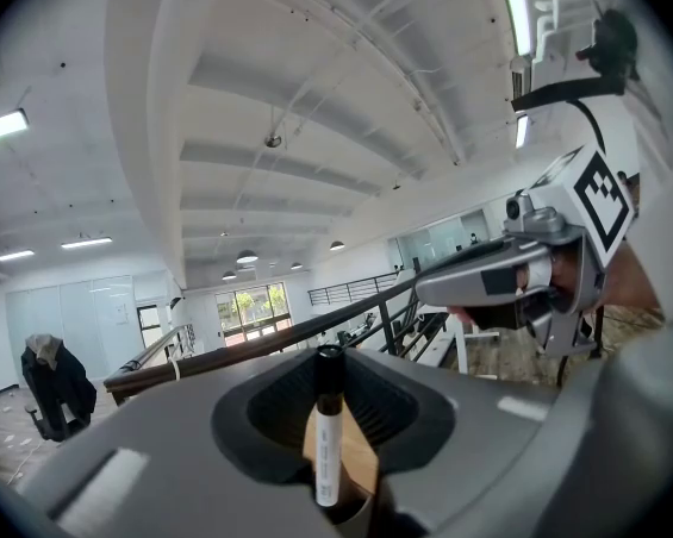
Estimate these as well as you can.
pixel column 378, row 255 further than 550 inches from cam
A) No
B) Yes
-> A
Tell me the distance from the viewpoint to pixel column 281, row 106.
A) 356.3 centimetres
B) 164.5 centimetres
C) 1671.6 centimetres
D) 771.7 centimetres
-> B
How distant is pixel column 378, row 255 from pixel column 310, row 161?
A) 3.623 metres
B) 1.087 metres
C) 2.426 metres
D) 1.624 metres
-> A
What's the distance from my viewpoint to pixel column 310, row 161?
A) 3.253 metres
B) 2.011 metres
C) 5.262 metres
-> A
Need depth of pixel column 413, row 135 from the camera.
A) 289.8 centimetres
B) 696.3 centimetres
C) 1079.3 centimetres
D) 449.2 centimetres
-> A
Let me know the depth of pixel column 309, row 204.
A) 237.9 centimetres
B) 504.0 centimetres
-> B
